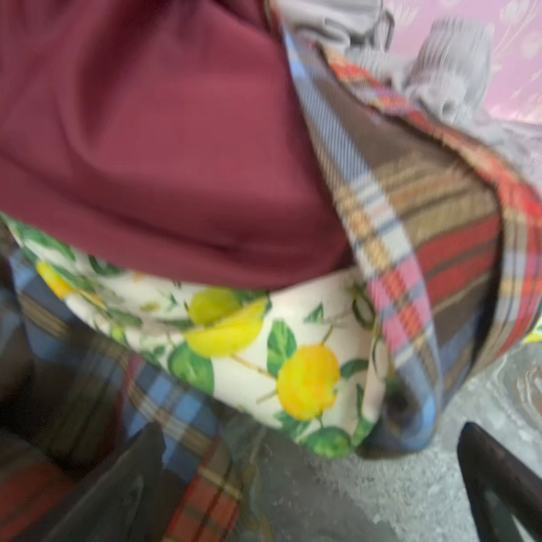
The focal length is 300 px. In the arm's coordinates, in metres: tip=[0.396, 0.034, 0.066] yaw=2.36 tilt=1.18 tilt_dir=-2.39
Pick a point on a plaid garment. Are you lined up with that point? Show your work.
Plaid garment: at (443, 245)
Spot straight below the gripper: (307, 444)
Gap right in the picture ≈ 0.033 m
Gap up in the picture ≈ 0.036 m
Picture right, in the arm's axes = (cos(yaw), sin(yaw)) = (cos(2.36), sin(2.36)) = (-0.710, 0.704)
Picture up, in the arm's axes = (-sin(yaw), cos(yaw)) = (-0.704, -0.710)
Move = gap right · picture right + gap up · picture up = 0.033 · (-0.710, 0.704) + 0.036 · (-0.704, -0.710) = (-0.049, -0.002) m
Goal = tip + move = (0.396, 0.034) + (-0.049, -0.002) = (0.347, 0.032) m
Length of the move = √((-0.049)² + (-0.002)²) = 0.049 m
Lined up (within 0.02 m)? 0.049 ≥ 0.02, so no
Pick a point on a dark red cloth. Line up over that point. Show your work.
Dark red cloth: at (116, 141)
Spot straight below the gripper: (307, 444)
Gap right in the picture ≈ -0.068 m
Gap up in the picture ≈ 0.072 m
Picture right, in the arm's axes = (cos(yaw), sin(yaw)) = (cos(2.36), sin(2.36)) = (-0.710, 0.704)
Picture up, in the arm's axes = (-sin(yaw), cos(yaw)) = (-0.704, -0.710)
Move = gap right · picture right + gap up · picture up = -0.068 · (-0.710, 0.704) + 0.072 · (-0.704, -0.710) = (-0.002, -0.099) m
Goal = tip + move = (0.396, 0.034) + (-0.002, -0.099) = (0.394, -0.065) m
Length of the move = √((-0.002)² + (-0.099)²) = 0.099 m
Lined up before moving (within 0.02 m)? 0.099 ≥ 0.02, so no
